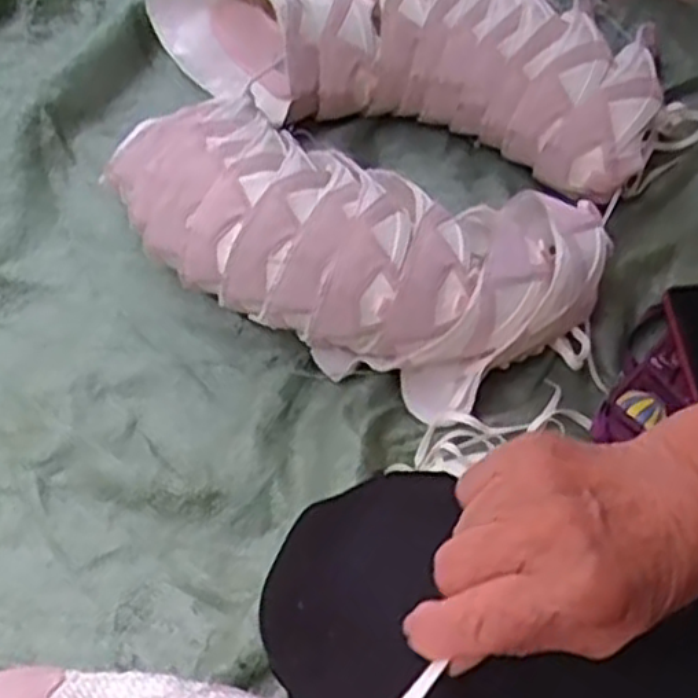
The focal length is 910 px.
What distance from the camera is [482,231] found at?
0.834 m

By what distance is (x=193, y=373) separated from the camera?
86.7 cm

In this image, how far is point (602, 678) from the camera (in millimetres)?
323

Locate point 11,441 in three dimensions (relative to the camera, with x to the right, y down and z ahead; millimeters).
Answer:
(-309, 85, 835)

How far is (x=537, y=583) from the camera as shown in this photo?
289 millimetres

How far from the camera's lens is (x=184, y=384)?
863mm

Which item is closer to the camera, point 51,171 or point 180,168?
point 180,168

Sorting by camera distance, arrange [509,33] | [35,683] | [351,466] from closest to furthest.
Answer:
1. [35,683]
2. [351,466]
3. [509,33]

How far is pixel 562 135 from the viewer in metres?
0.882

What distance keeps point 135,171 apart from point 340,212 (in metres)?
0.192

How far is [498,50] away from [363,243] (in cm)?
28.8

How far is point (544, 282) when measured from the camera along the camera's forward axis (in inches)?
31.37

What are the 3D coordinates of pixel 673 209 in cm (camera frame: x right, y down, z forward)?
(34.6, -14.9, 97.4)

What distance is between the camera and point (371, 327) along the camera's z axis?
78.2 centimetres

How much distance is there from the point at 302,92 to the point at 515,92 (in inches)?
8.56

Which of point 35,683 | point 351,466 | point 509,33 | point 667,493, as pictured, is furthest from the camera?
point 509,33

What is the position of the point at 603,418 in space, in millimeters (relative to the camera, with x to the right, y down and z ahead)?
(228, 62, 815)

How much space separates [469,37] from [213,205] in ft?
1.079

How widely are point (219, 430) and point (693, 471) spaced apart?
0.569 meters

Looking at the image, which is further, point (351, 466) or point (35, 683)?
point (351, 466)

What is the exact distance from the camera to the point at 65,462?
817 mm

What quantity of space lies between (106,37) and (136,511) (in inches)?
21.40

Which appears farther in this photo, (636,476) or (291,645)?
(291,645)
